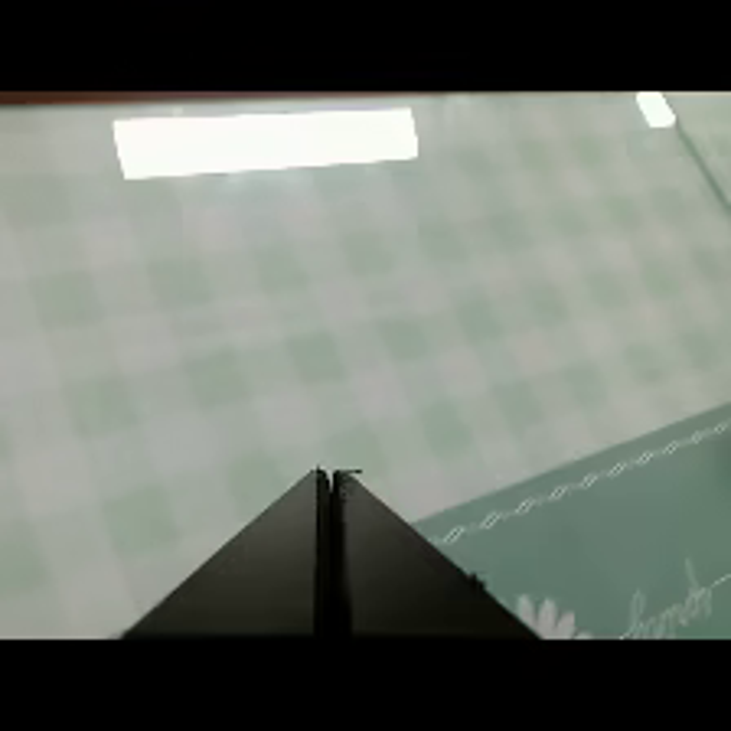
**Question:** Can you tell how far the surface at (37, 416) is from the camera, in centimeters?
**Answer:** 46.5 cm.

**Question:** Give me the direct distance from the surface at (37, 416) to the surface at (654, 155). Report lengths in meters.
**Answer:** 0.670 m.

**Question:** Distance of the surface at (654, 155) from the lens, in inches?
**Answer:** 32.3 in.

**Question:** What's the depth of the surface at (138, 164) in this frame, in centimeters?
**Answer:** 56.3 cm.

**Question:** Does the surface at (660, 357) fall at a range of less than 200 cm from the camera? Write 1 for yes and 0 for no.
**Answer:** 1

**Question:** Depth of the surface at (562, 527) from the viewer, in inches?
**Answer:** 23.3 in.

